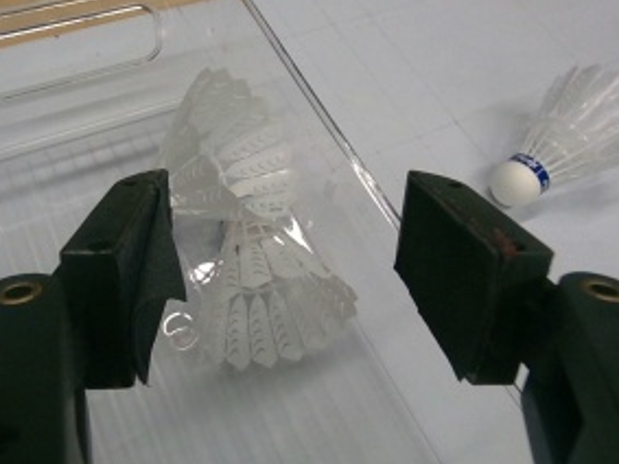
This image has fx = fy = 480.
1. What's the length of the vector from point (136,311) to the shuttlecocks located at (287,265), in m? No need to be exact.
about 0.09 meters
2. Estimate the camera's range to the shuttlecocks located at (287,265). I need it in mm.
about 170 millimeters
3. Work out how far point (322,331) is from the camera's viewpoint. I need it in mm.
about 210 millimeters
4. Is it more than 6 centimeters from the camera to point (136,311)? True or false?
true
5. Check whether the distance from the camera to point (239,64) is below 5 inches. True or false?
false
